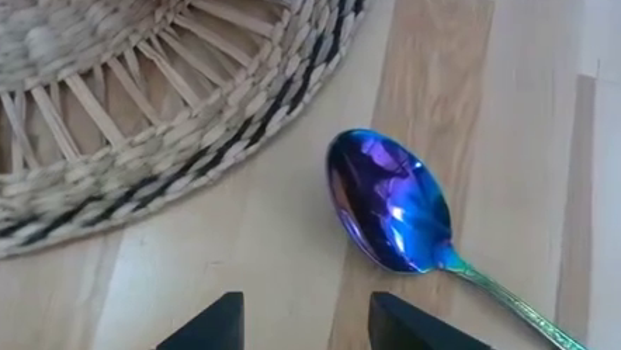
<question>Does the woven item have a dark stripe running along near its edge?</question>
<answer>Yes, it does.</answer>
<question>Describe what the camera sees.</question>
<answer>A shiny spoon with a blue and purple bowl and a greenish handle lies on a light wooden surface. Part of a round, beige woven mat with a dark band near its rim fills the upper left. Two dark gripper fingertips show at the bottom edge.</answer>
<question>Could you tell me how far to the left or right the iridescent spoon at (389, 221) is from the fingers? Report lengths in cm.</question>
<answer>3.3 cm to the right</answer>
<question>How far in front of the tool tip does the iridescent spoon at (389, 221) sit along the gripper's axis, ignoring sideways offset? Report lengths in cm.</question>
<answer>6.0 cm</answer>
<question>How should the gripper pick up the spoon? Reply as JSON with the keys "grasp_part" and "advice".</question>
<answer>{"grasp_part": "handle", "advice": "Close the fingers across the narrow handle and lift gently, since the smooth metal may slip."}</answer>
